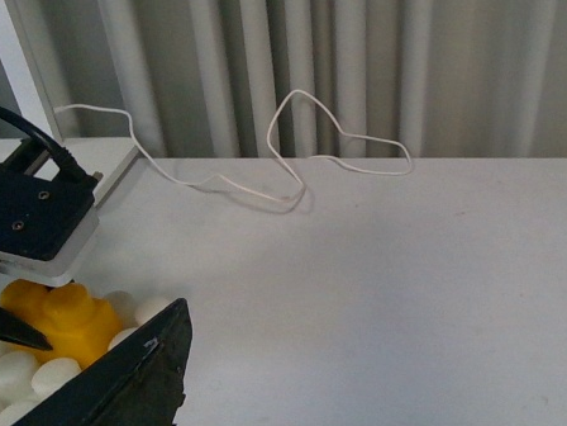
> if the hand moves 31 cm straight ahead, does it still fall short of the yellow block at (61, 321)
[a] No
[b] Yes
a
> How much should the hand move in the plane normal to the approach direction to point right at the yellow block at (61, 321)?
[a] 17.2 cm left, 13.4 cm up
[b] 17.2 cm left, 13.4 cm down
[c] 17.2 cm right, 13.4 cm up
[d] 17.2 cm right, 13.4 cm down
b
